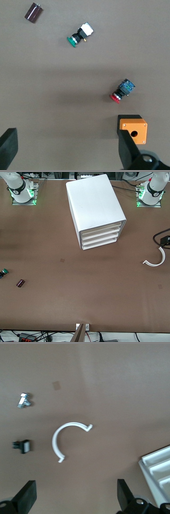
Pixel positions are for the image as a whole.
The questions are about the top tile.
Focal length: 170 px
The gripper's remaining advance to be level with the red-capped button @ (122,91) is 37.9 centimetres.
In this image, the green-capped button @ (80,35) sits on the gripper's right.
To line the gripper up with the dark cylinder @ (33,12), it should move 12.2 centimetres left and 18.7 centimetres up.
